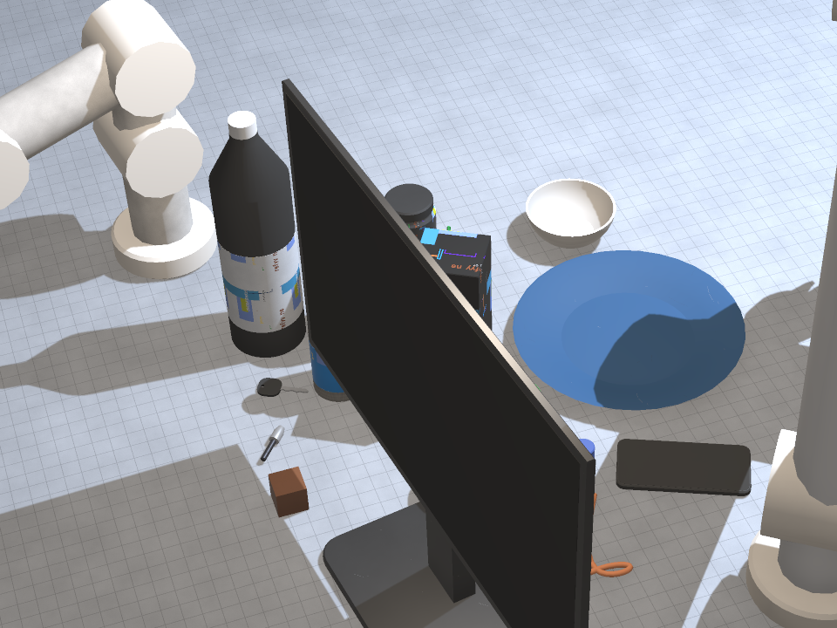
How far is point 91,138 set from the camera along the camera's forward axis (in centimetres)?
244.0

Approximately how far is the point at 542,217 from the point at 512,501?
2.554 ft

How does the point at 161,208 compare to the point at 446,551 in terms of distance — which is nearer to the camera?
the point at 446,551

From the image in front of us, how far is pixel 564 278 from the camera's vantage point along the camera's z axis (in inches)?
85.87

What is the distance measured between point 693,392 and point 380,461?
35.5 centimetres

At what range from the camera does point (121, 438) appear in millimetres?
2040

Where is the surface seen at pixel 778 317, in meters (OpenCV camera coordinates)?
(0.419, 0.004, 2.144)

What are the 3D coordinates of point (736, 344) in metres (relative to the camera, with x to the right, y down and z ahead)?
(0.360, 0.035, 2.084)

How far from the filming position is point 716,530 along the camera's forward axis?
1.913 metres

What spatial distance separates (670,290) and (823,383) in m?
0.564

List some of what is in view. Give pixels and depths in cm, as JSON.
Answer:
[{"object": "phone", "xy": [683, 467], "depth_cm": 196.7}, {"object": "plate", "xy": [629, 330], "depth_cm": 213.1}]

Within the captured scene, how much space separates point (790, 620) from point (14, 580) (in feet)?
2.587

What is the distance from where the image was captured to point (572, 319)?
84.52 inches

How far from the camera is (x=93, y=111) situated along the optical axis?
2.050 m

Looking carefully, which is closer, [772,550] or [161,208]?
[772,550]

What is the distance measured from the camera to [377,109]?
8.082ft

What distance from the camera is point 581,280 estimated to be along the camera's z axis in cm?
218.4

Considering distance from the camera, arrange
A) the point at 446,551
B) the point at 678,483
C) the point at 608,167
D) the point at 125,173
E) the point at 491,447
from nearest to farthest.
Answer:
the point at 491,447
the point at 446,551
the point at 678,483
the point at 125,173
the point at 608,167
